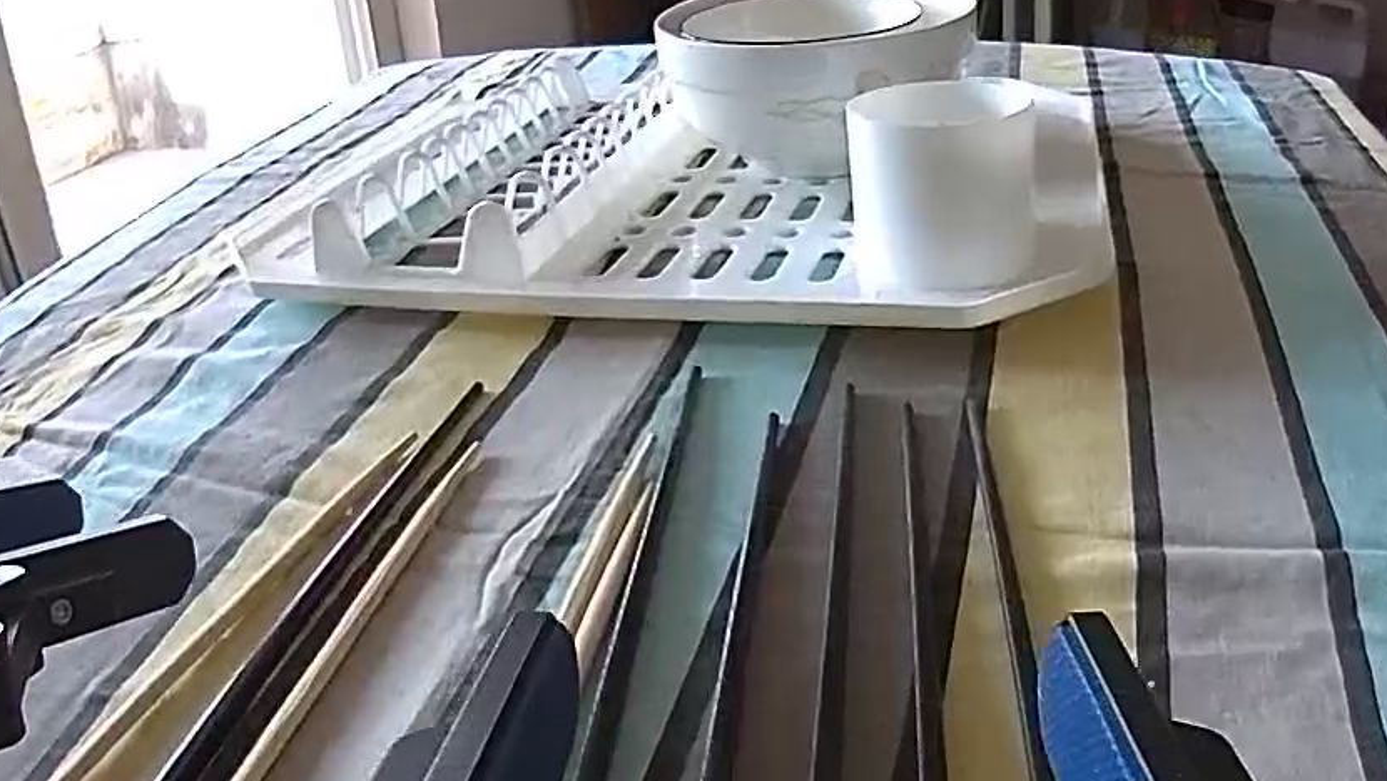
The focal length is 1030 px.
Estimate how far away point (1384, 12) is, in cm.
140.2
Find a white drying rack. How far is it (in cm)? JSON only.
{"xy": [682, 226], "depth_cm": 43.7}
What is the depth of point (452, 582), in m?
0.258
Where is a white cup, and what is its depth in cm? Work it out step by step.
Pixel: (941, 158)
Edges: (851, 191), (1033, 181)
Size in pixels = sqrt((1033 - 851)^2 + (191 - 181)^2) = 182 px
Actual size ≈ 6.4 cm
Distance = focal length * actual size / size in pixels = 1030 * 6.4 / 182 = 36.2 cm
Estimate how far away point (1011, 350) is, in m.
0.346
